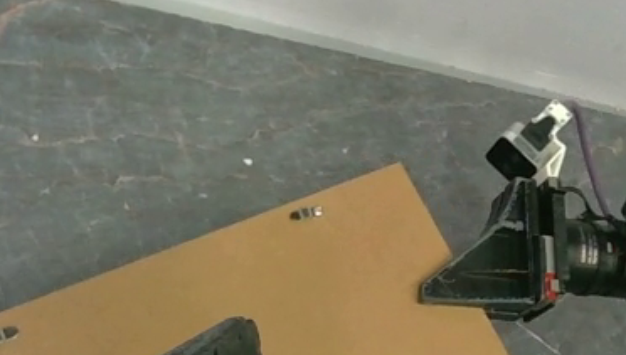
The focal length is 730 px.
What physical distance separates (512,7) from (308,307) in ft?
1.499

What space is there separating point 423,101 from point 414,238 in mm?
290

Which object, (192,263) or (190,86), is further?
(190,86)

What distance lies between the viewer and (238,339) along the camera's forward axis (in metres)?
0.139

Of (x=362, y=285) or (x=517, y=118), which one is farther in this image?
(x=517, y=118)

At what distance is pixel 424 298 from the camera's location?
1.618 ft

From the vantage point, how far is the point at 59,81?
24.49 inches

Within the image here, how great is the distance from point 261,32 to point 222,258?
31.1 cm

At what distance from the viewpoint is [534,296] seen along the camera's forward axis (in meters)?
0.489

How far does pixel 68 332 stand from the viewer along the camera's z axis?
1.502ft

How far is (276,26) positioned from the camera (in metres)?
0.751

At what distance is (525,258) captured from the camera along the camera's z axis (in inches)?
20.22

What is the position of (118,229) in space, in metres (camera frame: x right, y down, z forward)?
(-0.137, 0.040, 0.572)

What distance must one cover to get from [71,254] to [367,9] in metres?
0.383

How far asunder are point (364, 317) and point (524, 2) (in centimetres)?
44.9

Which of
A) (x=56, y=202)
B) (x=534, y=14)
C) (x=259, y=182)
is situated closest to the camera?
(x=56, y=202)

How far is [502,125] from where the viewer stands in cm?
81.4

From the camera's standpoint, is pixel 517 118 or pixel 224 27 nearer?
pixel 224 27

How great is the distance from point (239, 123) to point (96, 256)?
17.8cm

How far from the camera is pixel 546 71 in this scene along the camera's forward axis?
0.873m

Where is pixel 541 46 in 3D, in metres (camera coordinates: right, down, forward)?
(0.268, -0.156, 0.838)

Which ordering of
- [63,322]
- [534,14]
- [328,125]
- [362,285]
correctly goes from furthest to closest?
1. [534,14]
2. [328,125]
3. [362,285]
4. [63,322]

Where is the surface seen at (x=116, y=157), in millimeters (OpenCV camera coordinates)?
(-144, -14, 604)
